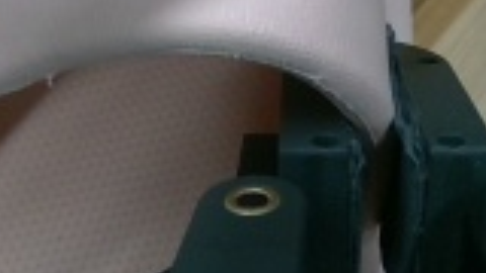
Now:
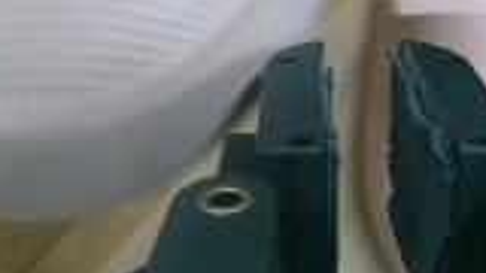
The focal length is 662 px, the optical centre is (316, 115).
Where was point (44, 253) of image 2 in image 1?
hidden
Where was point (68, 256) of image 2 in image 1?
hidden
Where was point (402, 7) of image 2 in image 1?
out of view
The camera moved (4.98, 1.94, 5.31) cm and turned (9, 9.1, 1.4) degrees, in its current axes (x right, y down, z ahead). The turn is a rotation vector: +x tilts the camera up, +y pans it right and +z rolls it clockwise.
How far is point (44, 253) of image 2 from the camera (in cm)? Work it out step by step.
Match in image 1: hidden, so can't triangulate
Estimated depth ≈ 29.7 cm
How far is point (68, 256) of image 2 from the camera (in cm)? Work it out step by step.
Match in image 1: hidden, so can't triangulate
Estimated depth ≈ 29.4 cm
